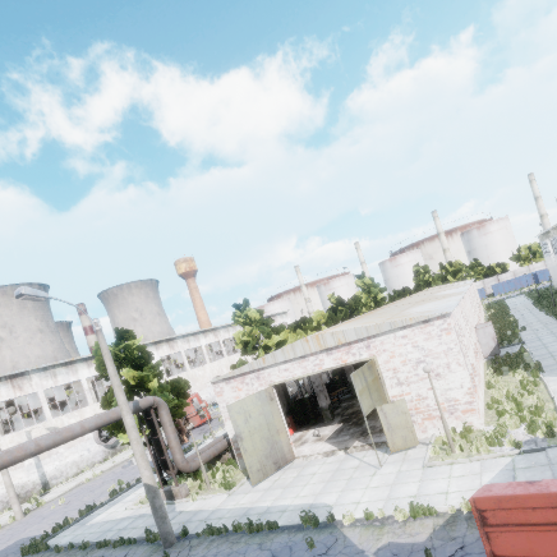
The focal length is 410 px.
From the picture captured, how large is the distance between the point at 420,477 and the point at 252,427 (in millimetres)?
8199

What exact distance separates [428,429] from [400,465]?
2.65 m

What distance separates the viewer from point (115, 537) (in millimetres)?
17421

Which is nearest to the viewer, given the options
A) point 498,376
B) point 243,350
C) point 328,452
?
point 328,452

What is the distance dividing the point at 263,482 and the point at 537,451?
11.5 meters

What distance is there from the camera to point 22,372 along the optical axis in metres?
35.0

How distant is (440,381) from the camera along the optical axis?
16331 millimetres

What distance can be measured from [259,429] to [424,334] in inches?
348

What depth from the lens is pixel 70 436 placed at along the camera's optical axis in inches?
643

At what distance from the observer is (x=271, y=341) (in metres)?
34.1

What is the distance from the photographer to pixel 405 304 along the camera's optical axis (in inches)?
1100

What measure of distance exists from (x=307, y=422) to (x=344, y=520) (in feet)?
47.1

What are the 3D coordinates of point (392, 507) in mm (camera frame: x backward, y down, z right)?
(-11795, 7258, 3598)

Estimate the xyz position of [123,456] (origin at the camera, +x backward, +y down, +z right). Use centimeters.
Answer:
(-3705, 1665, -1422)

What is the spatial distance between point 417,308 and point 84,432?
1693cm

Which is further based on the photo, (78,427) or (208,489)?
(208,489)

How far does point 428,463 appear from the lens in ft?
45.2

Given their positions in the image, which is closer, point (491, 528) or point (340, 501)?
point (491, 528)

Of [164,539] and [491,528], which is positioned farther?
[164,539]

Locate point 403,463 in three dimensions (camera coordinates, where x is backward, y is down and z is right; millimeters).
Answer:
(-14859, 7280, 4881)

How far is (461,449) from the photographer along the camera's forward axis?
14013 mm

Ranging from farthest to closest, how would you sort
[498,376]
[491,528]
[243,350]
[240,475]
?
1. [243,350]
2. [498,376]
3. [240,475]
4. [491,528]

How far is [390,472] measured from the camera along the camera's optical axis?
1445 cm
